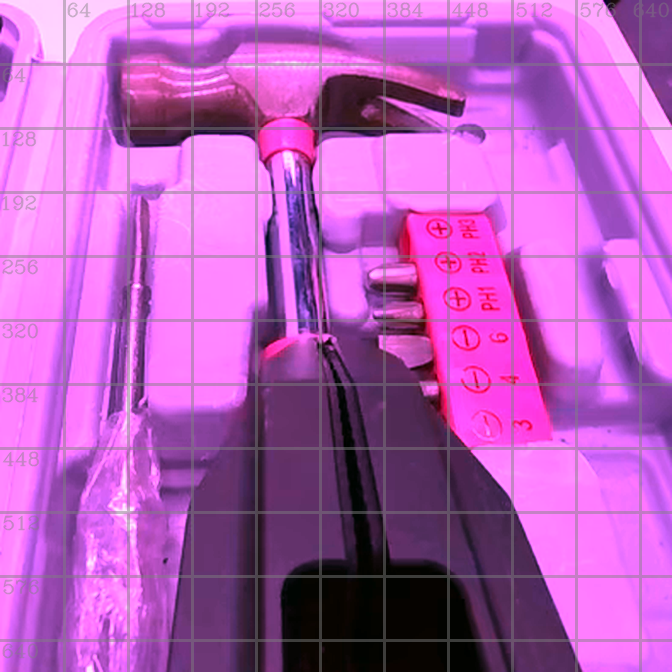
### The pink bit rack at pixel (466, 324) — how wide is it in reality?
1.6 cm.

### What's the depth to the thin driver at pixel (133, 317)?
11.2 cm.

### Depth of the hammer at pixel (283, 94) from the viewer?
14.0 cm.

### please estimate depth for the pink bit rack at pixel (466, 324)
11.0 cm.

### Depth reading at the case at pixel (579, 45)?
14.9 cm.

